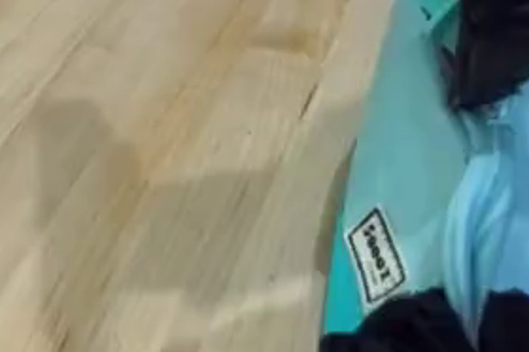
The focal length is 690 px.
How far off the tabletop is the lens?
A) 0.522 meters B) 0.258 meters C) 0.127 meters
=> B)
